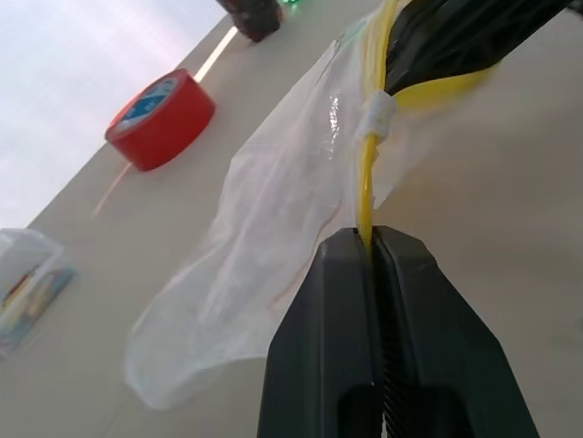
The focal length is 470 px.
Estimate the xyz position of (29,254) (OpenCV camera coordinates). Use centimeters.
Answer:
(-25.1, 3.4, 46.0)

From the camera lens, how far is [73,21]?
0.772 metres

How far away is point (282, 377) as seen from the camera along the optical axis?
6.4 cm

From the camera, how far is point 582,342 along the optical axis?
0.142m

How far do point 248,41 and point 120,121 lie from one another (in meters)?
0.193

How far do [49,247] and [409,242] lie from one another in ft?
1.270

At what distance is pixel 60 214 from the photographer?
1.809 feet

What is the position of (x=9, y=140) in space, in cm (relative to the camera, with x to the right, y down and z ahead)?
(-43.6, -12.3, 73.6)

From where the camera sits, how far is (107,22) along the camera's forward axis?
80.6cm

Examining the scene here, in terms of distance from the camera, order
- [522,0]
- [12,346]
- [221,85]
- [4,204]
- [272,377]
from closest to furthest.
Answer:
[272,377]
[522,0]
[12,346]
[221,85]
[4,204]

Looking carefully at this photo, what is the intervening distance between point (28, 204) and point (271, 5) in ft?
1.672

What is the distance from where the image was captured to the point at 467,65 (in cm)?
14.2

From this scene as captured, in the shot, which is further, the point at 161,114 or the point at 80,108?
the point at 80,108

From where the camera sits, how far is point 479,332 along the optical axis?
2.59 inches

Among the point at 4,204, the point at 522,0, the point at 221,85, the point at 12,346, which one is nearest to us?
the point at 522,0

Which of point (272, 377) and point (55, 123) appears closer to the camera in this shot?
point (272, 377)

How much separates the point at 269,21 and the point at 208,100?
0.131m

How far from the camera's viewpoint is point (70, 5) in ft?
2.513

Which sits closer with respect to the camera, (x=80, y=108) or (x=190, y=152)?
(x=190, y=152)

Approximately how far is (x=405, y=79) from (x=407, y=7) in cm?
2.4

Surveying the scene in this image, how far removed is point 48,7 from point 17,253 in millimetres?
481

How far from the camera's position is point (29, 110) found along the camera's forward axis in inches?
29.48

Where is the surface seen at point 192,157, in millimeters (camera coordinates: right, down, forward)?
(-92, -57, 440)
